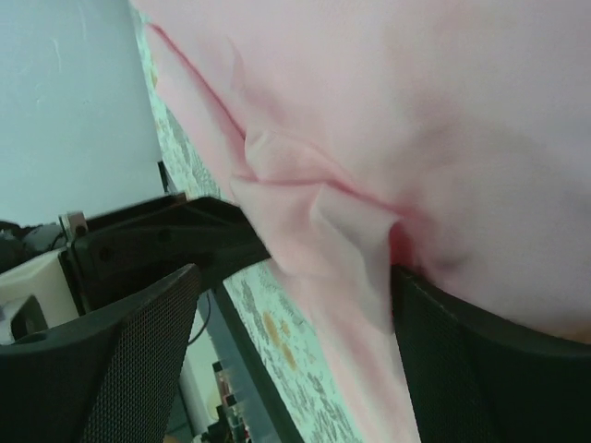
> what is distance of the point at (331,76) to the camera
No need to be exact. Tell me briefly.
Looking through the camera, the point at (331,76) is about 16 cm away.
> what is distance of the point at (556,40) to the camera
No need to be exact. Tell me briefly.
Looking through the camera, the point at (556,40) is about 8 cm away.
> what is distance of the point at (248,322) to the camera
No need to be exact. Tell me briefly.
Looking through the camera, the point at (248,322) is about 49 cm away.
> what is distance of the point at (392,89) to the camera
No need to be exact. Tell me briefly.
Looking through the camera, the point at (392,89) is about 12 cm away.
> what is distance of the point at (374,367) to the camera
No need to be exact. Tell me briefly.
Looking through the camera, the point at (374,367) is about 18 cm away.
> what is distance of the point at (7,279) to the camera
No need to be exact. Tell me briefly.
Looking through the camera, the point at (7,279) is about 17 cm away.
